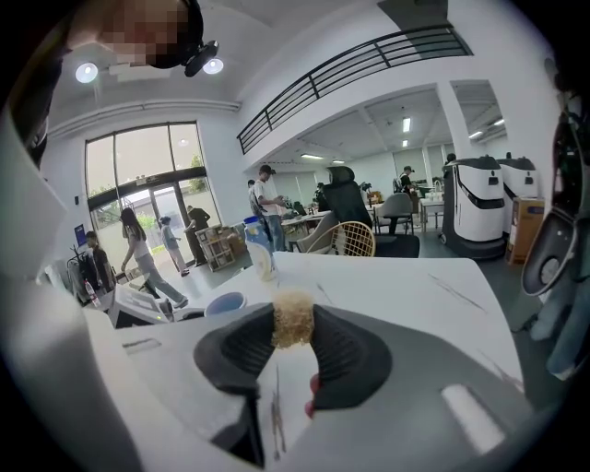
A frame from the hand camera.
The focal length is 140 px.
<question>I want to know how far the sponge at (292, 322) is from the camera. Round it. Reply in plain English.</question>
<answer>It's about 9 cm away.</answer>
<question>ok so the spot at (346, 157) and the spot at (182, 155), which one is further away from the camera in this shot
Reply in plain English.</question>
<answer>Farther: the spot at (346, 157)</answer>
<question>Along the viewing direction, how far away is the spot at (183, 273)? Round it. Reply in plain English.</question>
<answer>Maybe 280 cm.</answer>
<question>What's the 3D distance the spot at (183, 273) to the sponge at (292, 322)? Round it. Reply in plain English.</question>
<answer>Approximately 395 cm.</answer>
